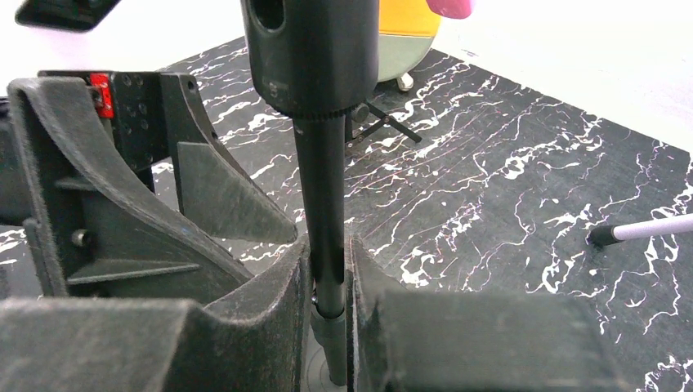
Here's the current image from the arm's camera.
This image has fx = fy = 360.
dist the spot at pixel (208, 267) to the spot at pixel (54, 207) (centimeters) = 6
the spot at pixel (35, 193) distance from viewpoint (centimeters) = 12
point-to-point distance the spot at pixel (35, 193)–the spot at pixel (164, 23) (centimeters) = 60
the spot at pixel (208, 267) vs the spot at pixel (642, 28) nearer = spot at pixel (208, 267)
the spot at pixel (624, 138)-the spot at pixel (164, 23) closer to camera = spot at pixel (624, 138)
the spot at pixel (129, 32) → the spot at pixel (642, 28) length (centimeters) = 74
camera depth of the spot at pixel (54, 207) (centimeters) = 13
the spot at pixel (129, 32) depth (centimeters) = 57
